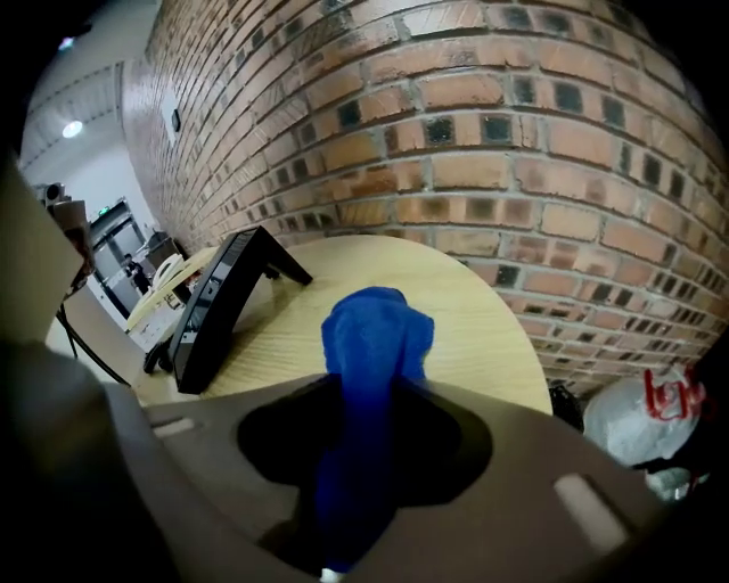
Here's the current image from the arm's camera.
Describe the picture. A gripper holds a blue cloth over a round, light wood-toned table with a black device on it, beside a brick wall.
Is it the case that the spot at pixel [320, 215] lies farther from the camera than the round wooden table at [484, 323]? (yes/no) Yes
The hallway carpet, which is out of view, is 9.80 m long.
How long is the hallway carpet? 9.80 m
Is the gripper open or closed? The gripper looks closed on the item it is holding.
Compared to the blue cloth at [374, 336], how much farther from the lens is the spot at [218, 304]? (in mm) Roughly is fine. Around 38 mm
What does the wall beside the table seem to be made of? It seems to be made of bricks and mortar.
